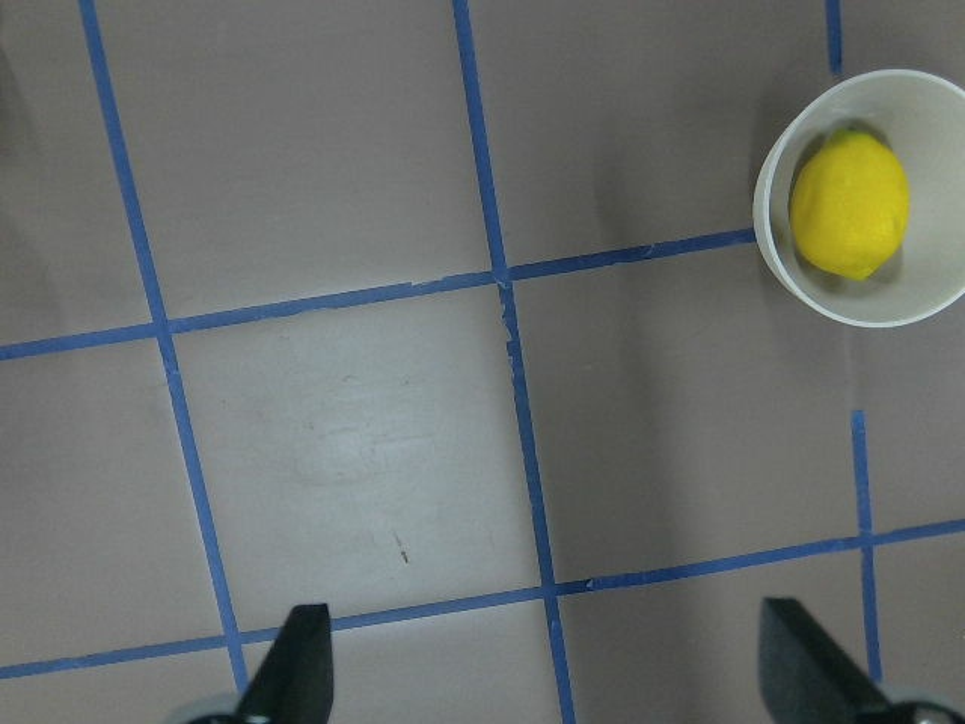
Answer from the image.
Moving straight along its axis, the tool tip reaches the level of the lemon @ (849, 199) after 28.7 cm.
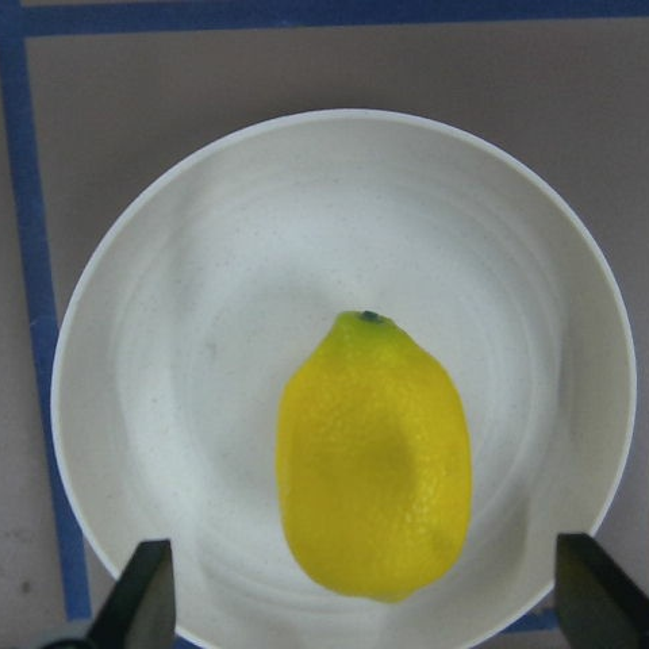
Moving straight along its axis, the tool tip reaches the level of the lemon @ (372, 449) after 1.8 cm.
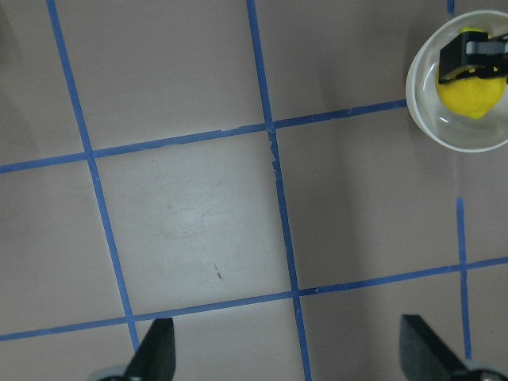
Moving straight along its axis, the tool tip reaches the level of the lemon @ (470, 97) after 26.9 cm.
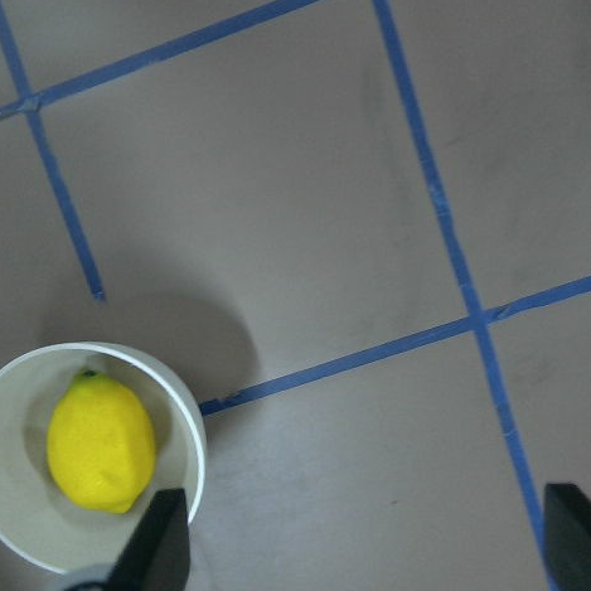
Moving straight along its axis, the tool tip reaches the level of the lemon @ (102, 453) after 20.2 cm.
